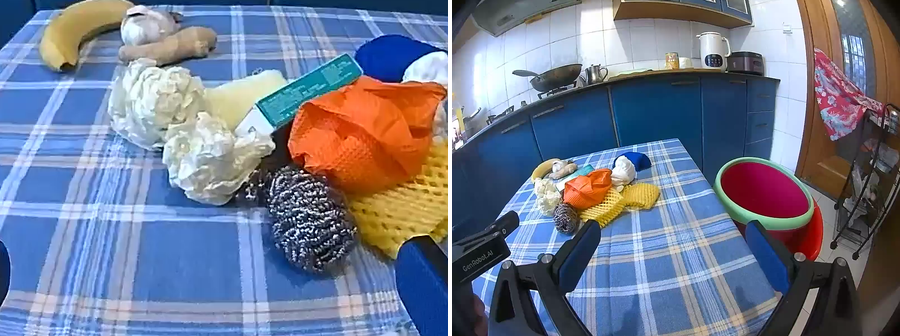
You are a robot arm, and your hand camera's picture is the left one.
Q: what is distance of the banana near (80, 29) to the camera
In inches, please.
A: About 17.7 in
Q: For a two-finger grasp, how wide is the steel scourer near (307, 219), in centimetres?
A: About 4.0 cm
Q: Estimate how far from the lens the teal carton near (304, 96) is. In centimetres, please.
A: About 27.7 cm
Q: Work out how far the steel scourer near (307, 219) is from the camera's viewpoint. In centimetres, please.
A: About 21.7 cm
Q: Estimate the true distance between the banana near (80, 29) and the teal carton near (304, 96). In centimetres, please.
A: About 26.5 cm
